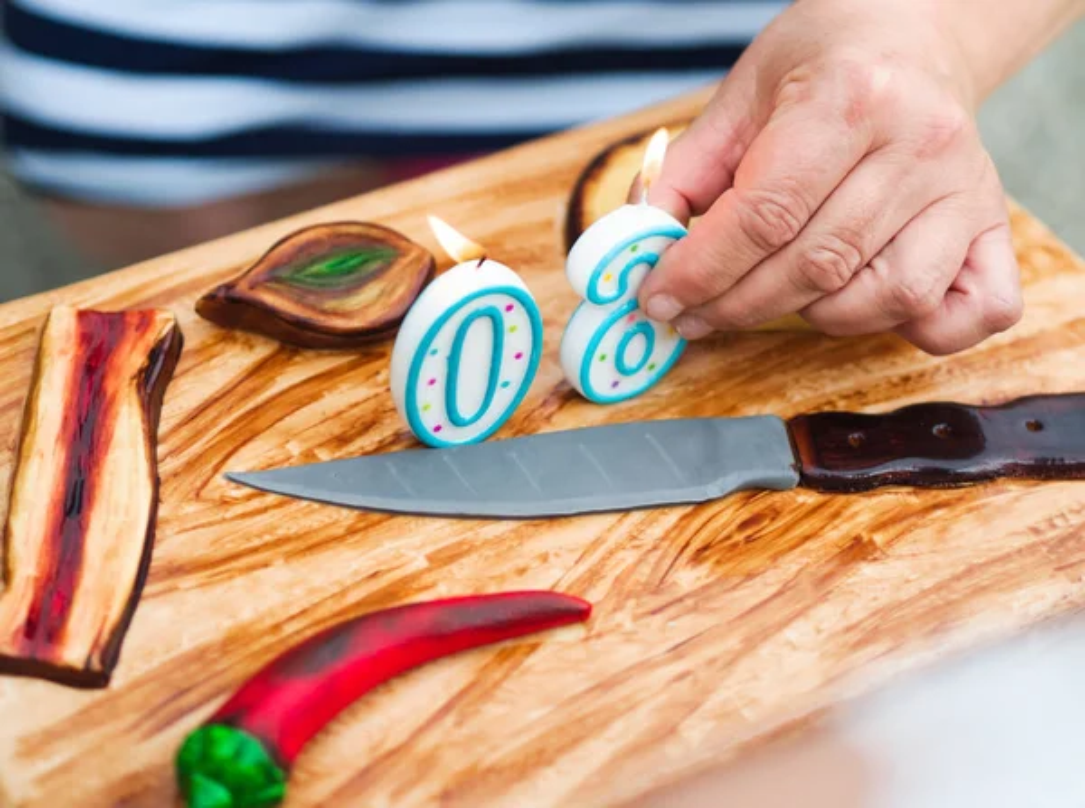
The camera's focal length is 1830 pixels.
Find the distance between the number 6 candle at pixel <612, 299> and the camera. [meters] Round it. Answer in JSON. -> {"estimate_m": 0.43}
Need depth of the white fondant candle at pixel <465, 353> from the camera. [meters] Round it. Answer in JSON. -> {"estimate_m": 0.42}
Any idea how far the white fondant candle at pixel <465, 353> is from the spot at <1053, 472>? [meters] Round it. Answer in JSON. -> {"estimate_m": 0.14}
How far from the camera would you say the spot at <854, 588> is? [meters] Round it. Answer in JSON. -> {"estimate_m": 0.42}
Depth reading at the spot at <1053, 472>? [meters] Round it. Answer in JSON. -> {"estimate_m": 0.44}
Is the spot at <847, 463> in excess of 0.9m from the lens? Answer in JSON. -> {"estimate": false}
